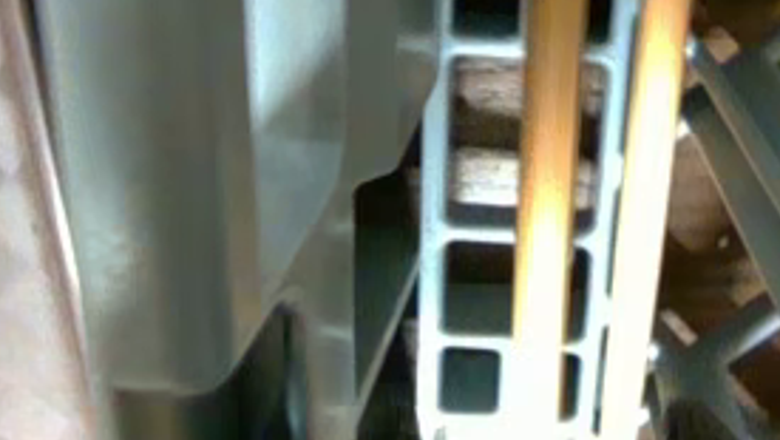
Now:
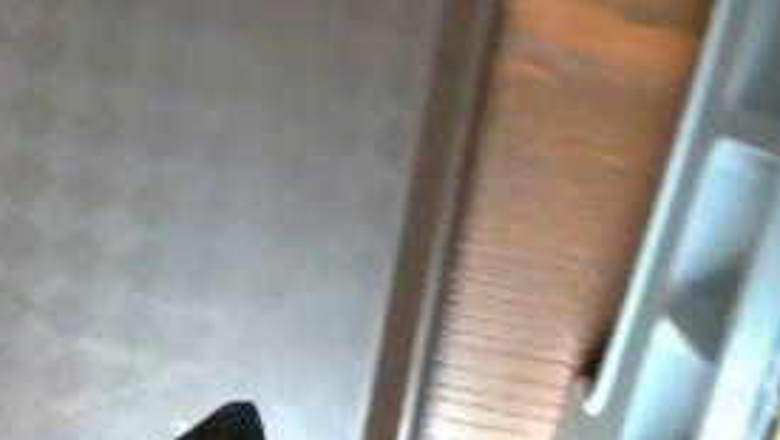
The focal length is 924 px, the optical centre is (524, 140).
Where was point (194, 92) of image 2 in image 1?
out of view
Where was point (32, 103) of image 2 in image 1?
out of view
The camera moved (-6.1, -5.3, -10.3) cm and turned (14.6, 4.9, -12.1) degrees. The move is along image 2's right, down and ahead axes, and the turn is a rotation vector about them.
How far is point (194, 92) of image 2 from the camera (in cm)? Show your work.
In image 1: out of view, so can't triangulate
Depth ≈ 24.6 cm
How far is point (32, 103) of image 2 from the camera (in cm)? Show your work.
In image 1: out of view, so can't triangulate
Depth ≈ 24.5 cm
